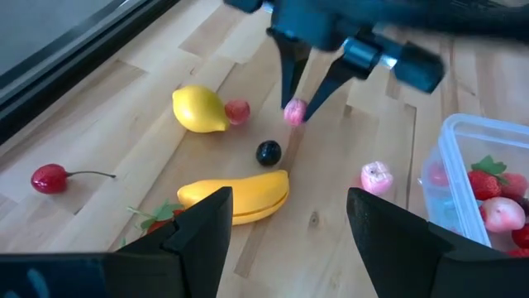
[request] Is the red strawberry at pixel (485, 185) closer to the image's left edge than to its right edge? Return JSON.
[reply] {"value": "no"}
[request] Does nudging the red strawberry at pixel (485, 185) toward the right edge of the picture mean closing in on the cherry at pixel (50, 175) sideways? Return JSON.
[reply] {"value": "no"}
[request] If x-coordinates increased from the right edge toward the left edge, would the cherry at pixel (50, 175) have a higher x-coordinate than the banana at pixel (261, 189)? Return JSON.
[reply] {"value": "yes"}
